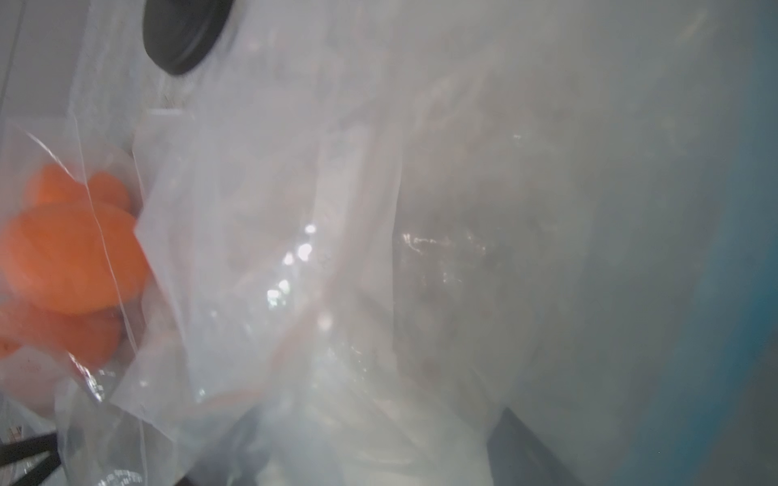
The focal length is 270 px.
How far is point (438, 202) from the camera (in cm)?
13.3
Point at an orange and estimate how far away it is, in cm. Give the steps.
Position in the image: (74, 265)
Edge pixels: (69, 202), (78, 313)
Apparent size = √((78 - 69)² + (313 - 202)²) = 111 px
True size ≈ 7.5 cm
Depth = focal length × true size / apparent size = 270 × 7.5 / 111 = 18.2 cm
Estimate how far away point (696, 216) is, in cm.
9.3
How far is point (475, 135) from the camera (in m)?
0.129
